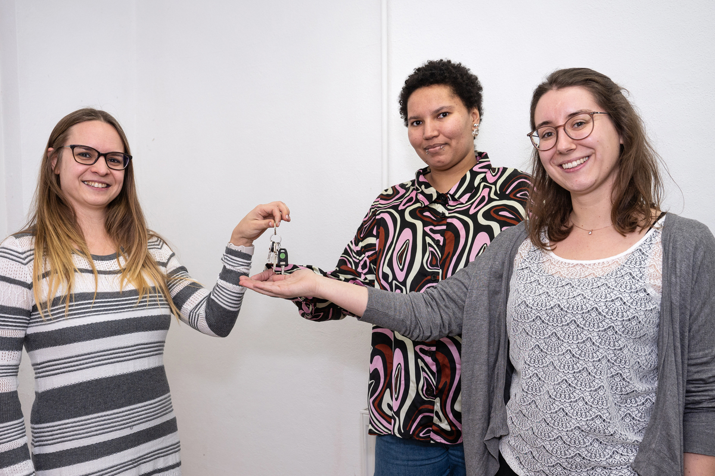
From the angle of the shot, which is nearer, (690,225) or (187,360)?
(690,225)

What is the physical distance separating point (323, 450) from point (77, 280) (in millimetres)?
1503

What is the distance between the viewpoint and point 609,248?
114 cm

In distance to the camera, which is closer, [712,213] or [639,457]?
[639,457]

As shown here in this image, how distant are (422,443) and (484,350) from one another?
474mm

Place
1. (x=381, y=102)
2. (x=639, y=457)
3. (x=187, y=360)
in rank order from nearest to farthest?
(x=639, y=457) < (x=381, y=102) < (x=187, y=360)

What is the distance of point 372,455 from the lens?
232 cm

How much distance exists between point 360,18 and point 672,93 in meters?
1.33

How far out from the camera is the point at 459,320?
56.1 inches

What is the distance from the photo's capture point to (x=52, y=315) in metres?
1.36

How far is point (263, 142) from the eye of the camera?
101 inches

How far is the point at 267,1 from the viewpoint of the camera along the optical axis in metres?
2.51

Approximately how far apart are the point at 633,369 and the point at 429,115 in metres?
1.03

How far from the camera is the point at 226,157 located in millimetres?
2650

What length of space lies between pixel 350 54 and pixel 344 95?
0.19 metres

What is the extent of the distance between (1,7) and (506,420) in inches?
107

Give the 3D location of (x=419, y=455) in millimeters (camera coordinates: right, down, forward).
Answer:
(199, 695, 1598)

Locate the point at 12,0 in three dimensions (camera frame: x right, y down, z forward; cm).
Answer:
(-159, -110, 231)

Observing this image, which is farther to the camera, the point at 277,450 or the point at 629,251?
the point at 277,450

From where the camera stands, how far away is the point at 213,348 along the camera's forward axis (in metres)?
2.71

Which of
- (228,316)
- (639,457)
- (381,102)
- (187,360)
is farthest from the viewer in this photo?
(187,360)

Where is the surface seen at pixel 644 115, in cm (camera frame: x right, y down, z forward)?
(108, -46, 188)

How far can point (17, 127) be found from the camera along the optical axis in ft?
7.61
